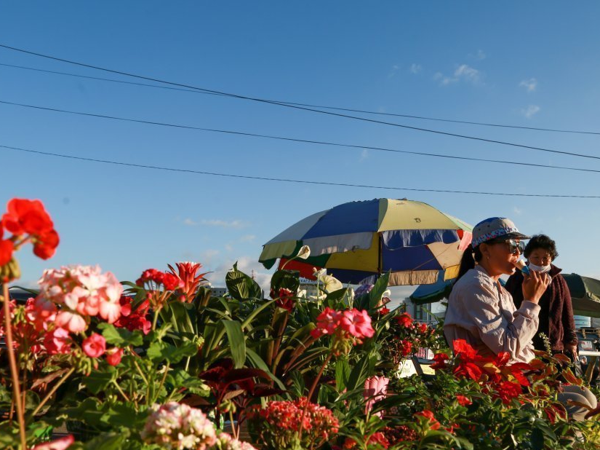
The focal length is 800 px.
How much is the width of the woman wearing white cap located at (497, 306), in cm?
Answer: 51.3
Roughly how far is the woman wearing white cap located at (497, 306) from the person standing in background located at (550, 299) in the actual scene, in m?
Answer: 1.413
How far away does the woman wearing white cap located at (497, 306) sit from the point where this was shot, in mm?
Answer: 3460
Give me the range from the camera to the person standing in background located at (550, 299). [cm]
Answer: 471.3
